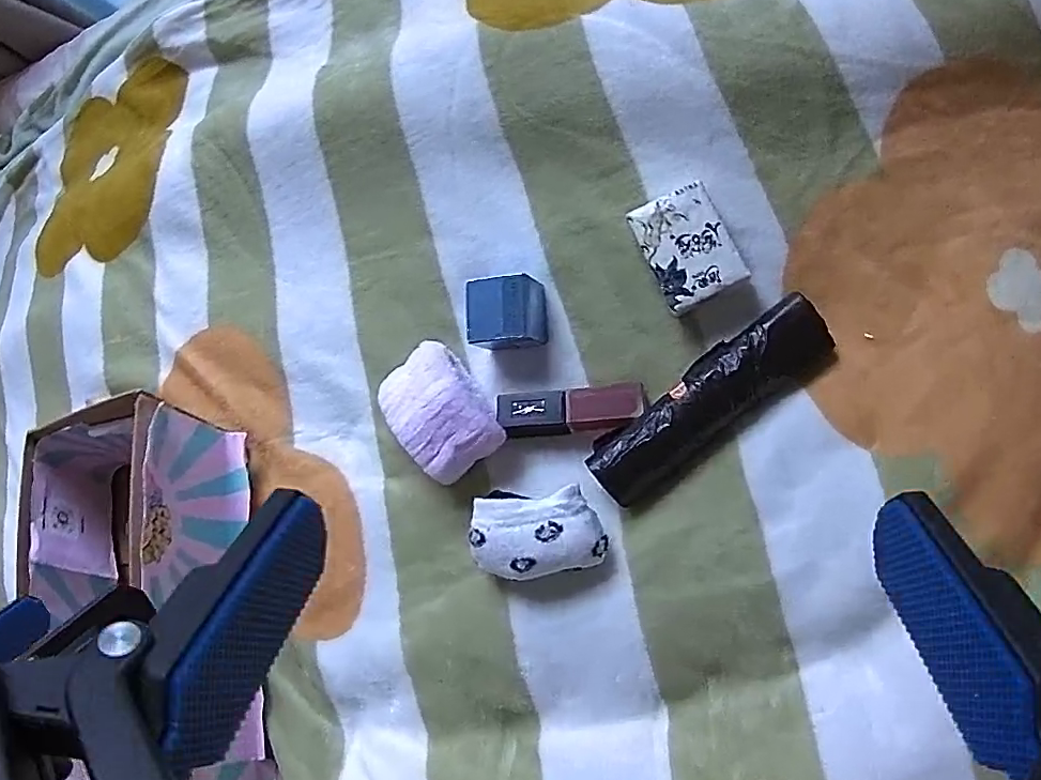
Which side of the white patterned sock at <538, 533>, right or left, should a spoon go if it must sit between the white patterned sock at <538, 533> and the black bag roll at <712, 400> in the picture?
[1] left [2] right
2
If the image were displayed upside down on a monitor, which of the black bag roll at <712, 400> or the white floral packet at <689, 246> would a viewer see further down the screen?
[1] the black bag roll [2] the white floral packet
2
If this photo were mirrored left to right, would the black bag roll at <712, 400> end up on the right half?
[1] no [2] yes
1
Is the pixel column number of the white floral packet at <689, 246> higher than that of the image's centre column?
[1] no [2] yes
2
